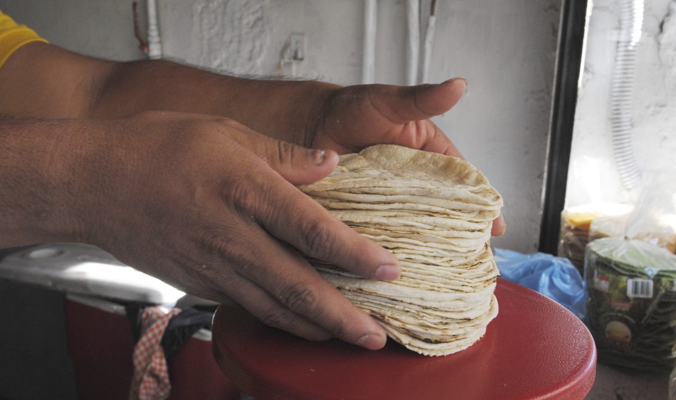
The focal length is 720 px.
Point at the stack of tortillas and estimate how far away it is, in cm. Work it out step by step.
Position in the image: (420, 240)
Edges: (375, 147), (464, 347)
Size in pixels = √((464 - 375)² + (347 - 147)²) = 219 px
Actual size ≈ 12.5 cm
Distance from the camera = focal length · actual size / size in pixels = 720 · 12.5 / 219 = 41.1 cm
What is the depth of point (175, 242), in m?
0.384
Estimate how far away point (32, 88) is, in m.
0.609
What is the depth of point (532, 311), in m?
0.460
